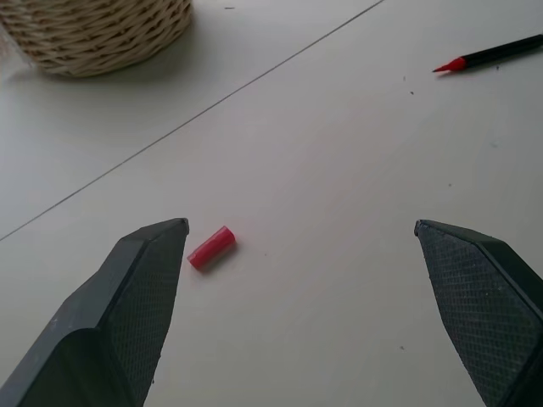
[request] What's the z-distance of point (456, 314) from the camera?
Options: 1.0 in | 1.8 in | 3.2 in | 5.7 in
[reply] 3.2 in
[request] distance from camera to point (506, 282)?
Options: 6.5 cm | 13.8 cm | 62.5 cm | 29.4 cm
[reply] 6.5 cm
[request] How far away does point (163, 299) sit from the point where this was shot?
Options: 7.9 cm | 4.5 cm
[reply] 7.9 cm
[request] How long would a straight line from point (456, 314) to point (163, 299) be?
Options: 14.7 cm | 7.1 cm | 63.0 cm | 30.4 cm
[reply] 7.1 cm
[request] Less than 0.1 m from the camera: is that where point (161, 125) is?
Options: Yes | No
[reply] No
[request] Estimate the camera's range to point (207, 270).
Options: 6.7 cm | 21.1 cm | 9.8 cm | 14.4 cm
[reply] 21.1 cm
